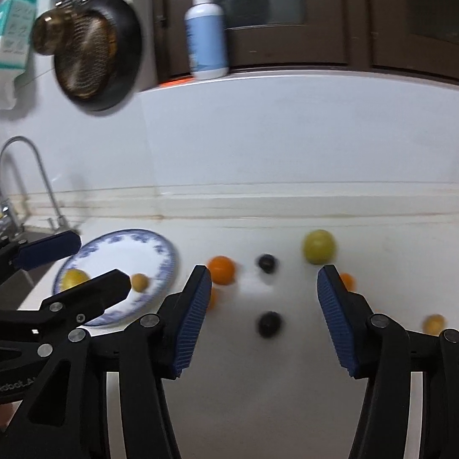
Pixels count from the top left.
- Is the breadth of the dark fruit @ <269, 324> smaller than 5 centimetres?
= Yes.
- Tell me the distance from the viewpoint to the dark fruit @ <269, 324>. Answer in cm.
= 25.2
